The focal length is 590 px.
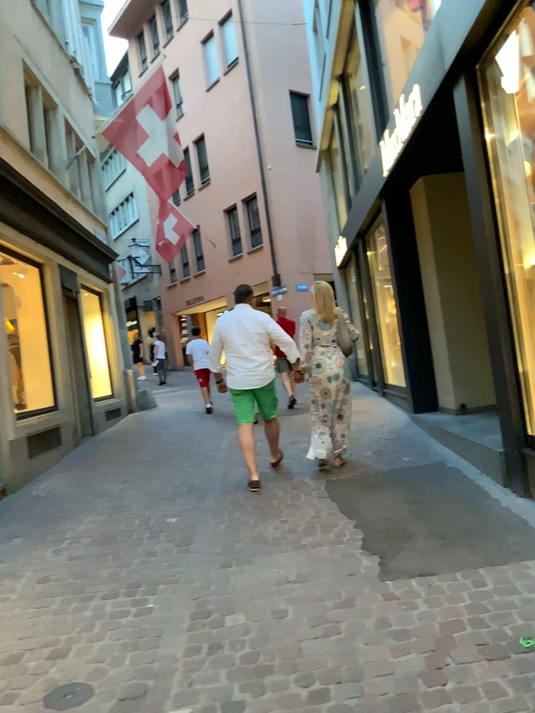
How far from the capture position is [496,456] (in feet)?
13.6

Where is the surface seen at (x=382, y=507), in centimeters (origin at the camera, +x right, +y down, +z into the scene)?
(79, 109, 407)

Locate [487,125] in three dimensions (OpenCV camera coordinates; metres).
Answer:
(1.46, -1.48, 3.91)

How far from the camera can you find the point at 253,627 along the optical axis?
8.85ft

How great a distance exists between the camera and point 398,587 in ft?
9.35

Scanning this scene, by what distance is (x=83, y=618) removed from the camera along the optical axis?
298cm

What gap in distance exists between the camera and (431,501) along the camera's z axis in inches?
158

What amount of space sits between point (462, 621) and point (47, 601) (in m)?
2.16

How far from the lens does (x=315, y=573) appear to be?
3162mm

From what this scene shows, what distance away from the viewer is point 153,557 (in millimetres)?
3734

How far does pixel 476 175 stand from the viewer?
13.0 feet

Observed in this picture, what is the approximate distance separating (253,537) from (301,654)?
146cm

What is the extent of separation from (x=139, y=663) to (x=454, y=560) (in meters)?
1.63

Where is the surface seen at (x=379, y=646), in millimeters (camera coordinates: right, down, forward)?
(456, 1202, 2393)

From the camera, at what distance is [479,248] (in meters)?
3.89
